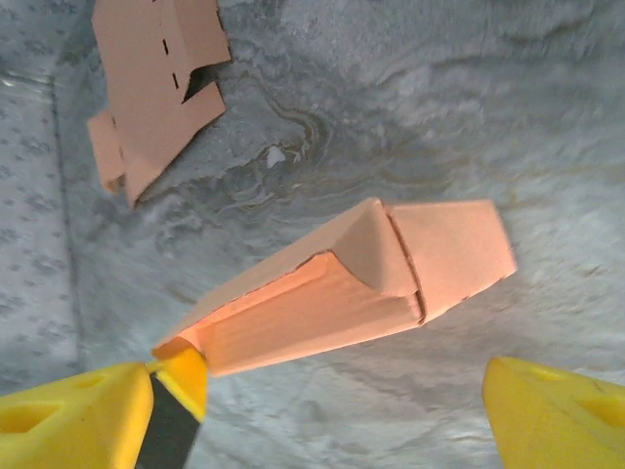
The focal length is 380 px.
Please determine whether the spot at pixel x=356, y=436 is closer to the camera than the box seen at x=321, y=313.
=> No
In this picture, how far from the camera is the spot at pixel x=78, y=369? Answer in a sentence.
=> The spot at pixel x=78, y=369 sits about 641 millimeters away.
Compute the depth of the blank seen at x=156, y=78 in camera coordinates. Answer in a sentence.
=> The depth is 424 millimeters.
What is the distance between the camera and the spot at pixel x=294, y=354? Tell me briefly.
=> Somewhere near 171 millimeters.
